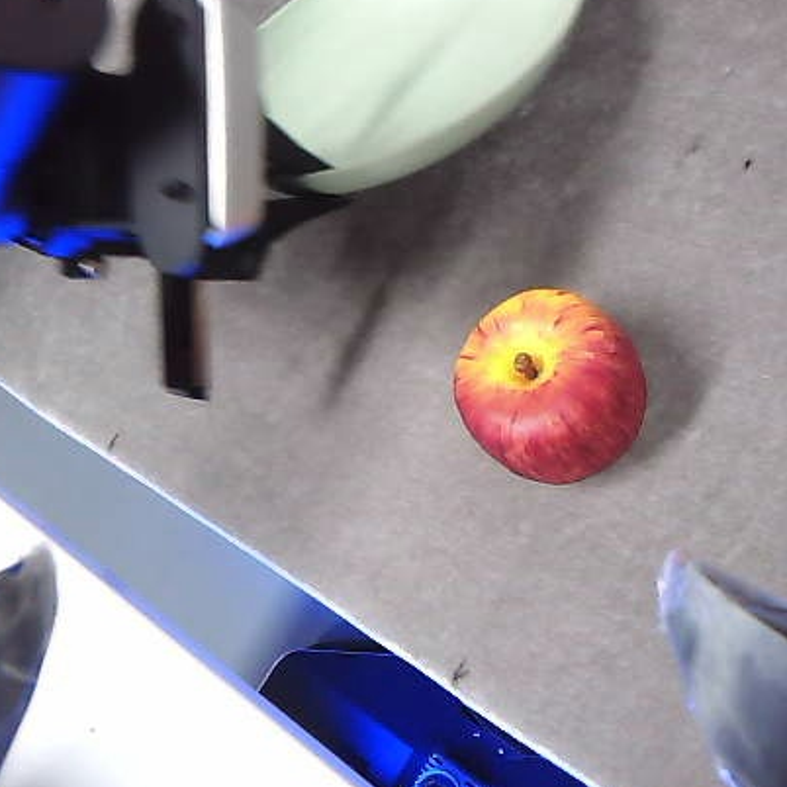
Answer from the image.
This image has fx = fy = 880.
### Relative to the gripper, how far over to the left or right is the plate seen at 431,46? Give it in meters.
right 0.03 m

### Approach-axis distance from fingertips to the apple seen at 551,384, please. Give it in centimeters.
18 cm

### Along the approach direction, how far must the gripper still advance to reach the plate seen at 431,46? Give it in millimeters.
325 mm

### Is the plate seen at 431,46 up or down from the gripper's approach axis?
up

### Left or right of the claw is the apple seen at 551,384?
right

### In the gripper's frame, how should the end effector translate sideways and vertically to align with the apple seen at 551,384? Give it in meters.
right 0.07 m, down 0.03 m

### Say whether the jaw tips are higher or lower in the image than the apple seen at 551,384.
lower

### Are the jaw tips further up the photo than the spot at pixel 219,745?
yes

